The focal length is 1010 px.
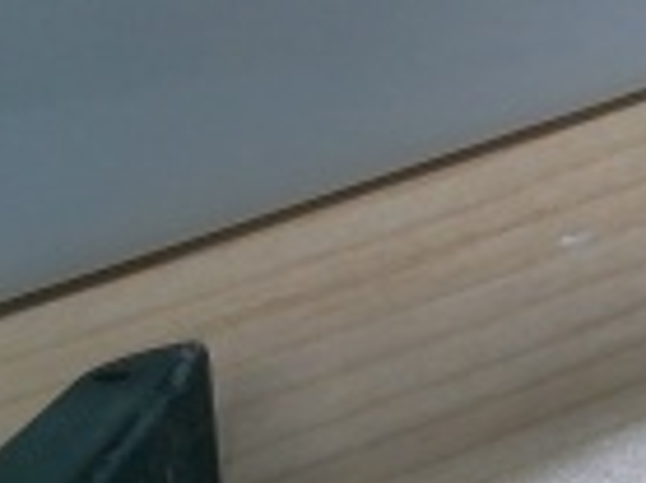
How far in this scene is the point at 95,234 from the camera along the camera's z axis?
117 millimetres

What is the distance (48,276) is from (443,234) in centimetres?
4.5

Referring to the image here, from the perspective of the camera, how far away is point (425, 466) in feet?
0.35

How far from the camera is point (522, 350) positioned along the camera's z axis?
0.11 m

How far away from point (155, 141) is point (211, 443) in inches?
1.31

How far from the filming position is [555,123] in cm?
13.1

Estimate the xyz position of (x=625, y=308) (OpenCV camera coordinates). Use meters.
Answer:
(0.035, 0.008, 0.114)

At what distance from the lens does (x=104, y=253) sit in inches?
4.72

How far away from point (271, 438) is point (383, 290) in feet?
0.07

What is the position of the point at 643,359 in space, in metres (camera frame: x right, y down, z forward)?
(0.036, 0.013, 0.110)

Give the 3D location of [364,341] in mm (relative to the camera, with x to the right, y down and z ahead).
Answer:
(5, 11, 116)

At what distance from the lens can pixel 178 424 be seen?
0.08 meters

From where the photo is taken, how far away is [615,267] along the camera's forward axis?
0.12m

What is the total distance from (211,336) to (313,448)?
1.9 cm

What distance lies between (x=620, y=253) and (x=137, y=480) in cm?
6.7

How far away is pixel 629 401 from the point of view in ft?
0.35

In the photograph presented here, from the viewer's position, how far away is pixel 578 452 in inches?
4.11
